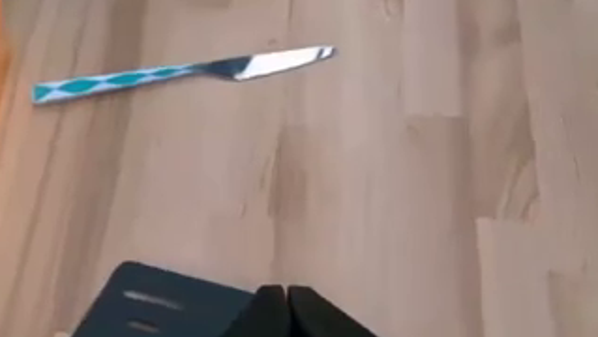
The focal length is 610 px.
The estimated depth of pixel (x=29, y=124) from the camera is 43 centimeters.
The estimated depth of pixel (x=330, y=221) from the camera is 42 centimeters.
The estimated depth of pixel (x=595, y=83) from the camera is 49 centimeters.
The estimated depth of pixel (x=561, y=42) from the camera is 51 centimeters.
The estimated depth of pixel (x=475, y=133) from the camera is 46 centimeters.
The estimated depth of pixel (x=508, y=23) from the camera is 51 centimeters.
